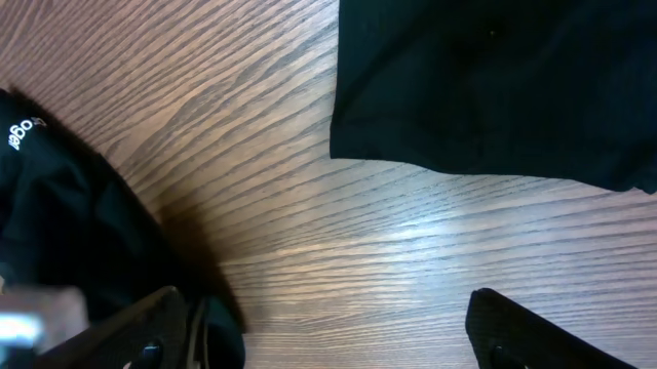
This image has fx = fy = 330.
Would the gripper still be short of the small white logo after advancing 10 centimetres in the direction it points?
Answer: Yep
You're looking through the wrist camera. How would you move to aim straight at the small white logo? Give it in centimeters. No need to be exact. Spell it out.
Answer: Left: twenty-one centimetres / up: one centimetre
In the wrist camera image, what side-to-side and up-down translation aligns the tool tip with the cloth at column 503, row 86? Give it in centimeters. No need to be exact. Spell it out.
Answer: Right: seven centimetres / up: five centimetres
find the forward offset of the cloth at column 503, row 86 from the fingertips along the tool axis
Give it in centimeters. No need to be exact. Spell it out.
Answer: Seven centimetres
